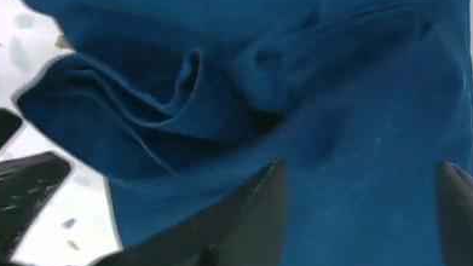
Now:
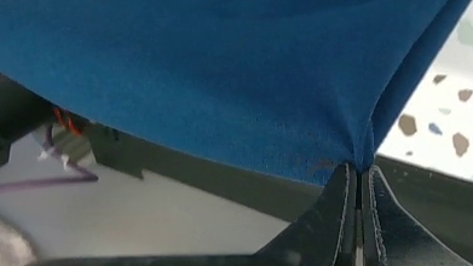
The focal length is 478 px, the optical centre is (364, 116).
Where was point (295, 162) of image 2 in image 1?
moved
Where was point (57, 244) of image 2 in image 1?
out of view
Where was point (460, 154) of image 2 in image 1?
out of view
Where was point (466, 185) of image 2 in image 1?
out of view
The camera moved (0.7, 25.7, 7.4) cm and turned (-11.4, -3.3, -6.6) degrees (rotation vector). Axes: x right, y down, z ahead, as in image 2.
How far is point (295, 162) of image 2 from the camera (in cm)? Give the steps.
In image 1: it moved, so can't triangulate
Depth ≈ 15.9 cm
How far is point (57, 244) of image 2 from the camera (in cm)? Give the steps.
In image 1: out of view, so can't triangulate
Depth ≈ 69.4 cm
